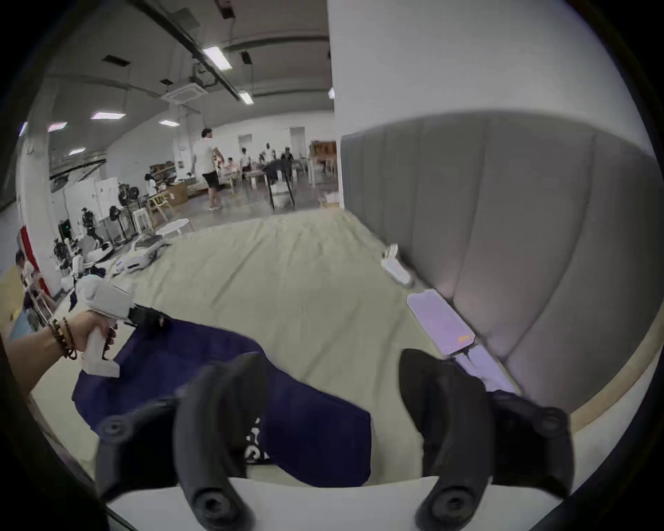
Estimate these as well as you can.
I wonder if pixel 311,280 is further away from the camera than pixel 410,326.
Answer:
Yes
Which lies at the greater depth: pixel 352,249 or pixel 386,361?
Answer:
Pixel 352,249
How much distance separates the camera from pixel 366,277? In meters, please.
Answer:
0.449 meters
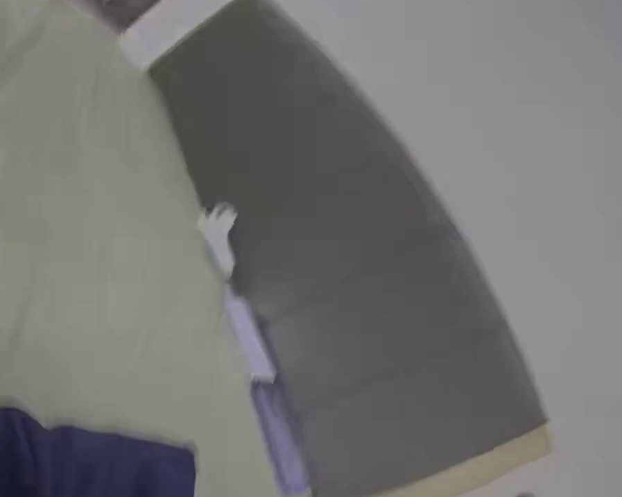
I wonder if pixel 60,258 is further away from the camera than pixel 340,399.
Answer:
No
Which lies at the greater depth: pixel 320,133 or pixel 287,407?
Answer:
Pixel 320,133
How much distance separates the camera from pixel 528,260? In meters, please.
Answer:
0.575 meters
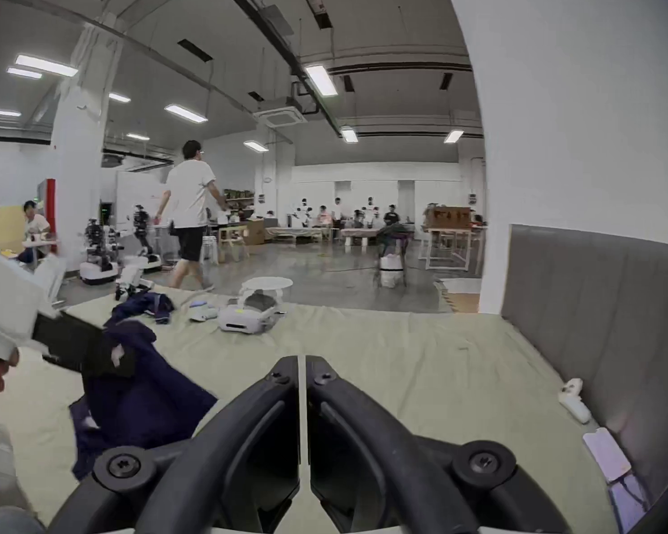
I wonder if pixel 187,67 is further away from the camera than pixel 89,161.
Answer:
Yes
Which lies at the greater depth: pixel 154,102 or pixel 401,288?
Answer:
Pixel 154,102
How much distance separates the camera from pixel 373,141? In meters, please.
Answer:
7.252 meters
